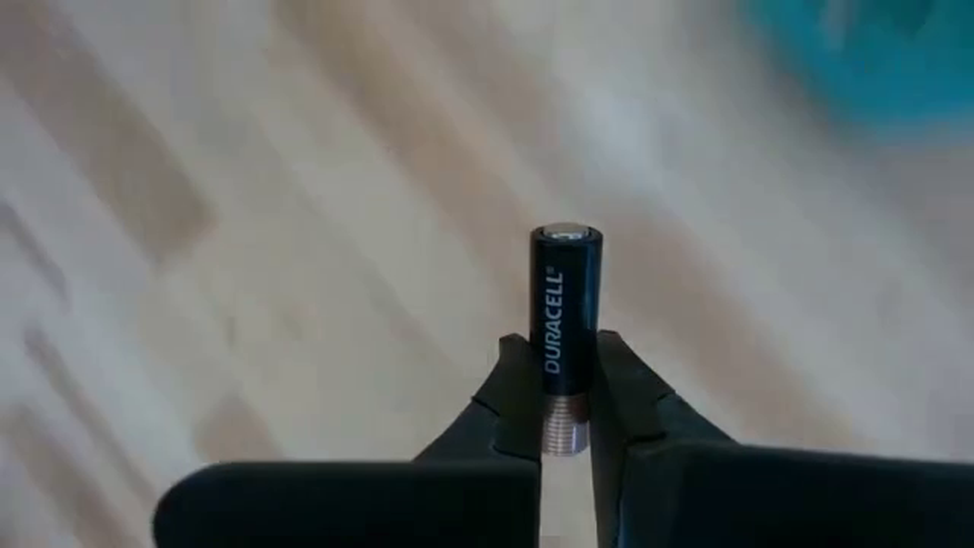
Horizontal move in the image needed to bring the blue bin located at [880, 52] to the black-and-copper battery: left.
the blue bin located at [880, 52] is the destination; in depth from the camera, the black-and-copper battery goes farther
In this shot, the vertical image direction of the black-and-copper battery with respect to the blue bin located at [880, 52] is down.
